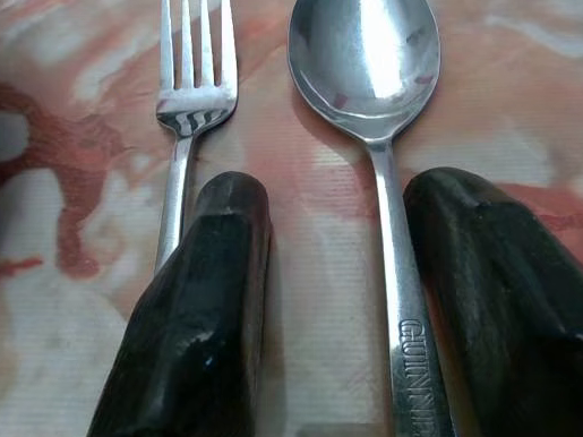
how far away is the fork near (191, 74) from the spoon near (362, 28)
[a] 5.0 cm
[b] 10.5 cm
[a]
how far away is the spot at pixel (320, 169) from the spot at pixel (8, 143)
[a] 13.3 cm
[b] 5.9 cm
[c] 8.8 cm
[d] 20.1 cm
[c]
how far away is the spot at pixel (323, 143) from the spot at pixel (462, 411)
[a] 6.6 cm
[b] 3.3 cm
[a]
